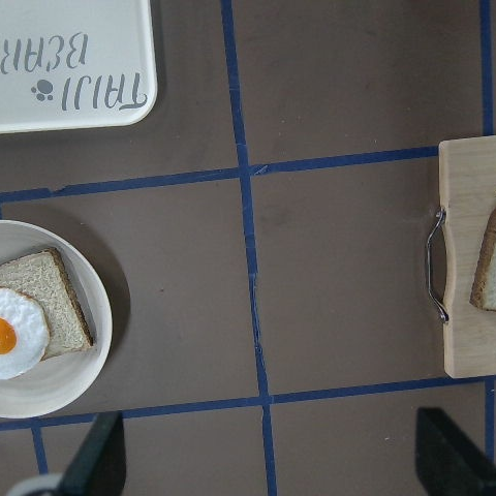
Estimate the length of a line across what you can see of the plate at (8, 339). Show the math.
Physical size ≈ 19.9 cm
Endpoints: (8, 220), (8, 417)
Size in pixels = 417 − 220 = 197 px
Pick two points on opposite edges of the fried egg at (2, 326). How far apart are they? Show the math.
Physical size ≈ 9.1 cm
Endpoints: (2, 288), (2, 378)
Size in pixels = 378 − 288 = 90 px
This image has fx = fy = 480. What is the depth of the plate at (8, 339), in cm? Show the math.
Depth = focal length × physical size / size in pixels = 480 × 19.9 / 197 = 48.5 cm
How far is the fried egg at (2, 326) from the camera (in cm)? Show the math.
Depth = focal length × physical size / size in pixels = 480 × 9.1 / 90 = 48.5 cm
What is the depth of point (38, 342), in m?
0.47
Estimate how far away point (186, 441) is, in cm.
51.3
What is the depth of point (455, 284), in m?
0.47
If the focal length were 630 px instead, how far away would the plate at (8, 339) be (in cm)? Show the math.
Depth = focal length × physical size / size in pixels = 630 × 19.9 / 197 = 63.6 cm
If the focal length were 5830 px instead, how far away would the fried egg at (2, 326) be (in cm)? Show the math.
Depth = focal length × physical size / size in pixels = 5830 × 9.1 / 90 = 589.5 cm
